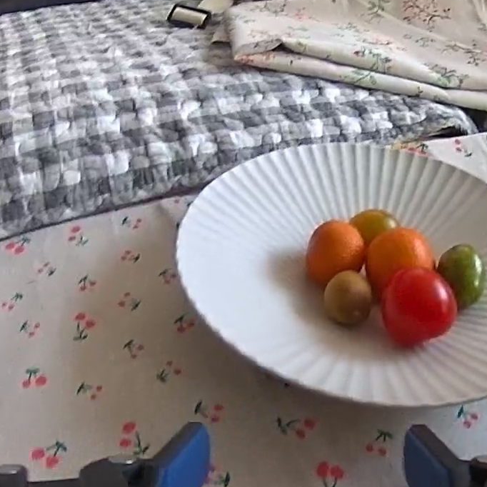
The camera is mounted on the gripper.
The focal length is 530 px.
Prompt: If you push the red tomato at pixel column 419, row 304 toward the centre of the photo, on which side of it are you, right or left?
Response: Right

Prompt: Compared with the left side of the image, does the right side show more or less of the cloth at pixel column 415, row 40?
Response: More

